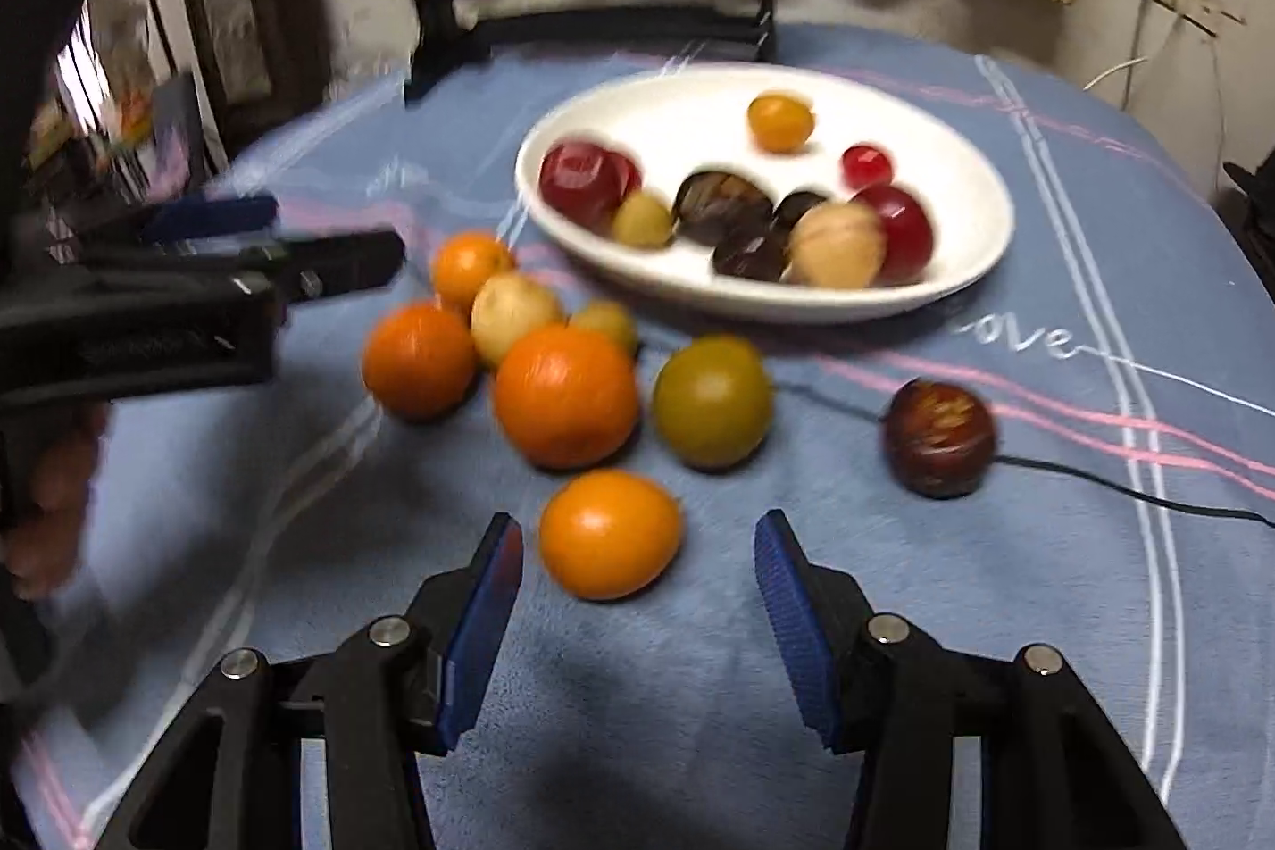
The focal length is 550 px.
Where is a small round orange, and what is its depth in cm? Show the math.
Position in the image: (610, 533)
Edge pixels: (563, 588), (653, 481)
Span in pixels = √((653 − 563)² + (588 − 481)²) = 140 px
Real span ≈ 3.8 cm
Distance from the camera = focal length × real span / span in pixels = 550 × 3.8 / 140 = 14.9 cm
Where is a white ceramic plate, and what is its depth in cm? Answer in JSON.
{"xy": [971, 161], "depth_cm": 24.8}
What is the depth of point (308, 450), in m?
0.188
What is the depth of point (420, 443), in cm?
18.9
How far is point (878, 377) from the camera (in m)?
0.191
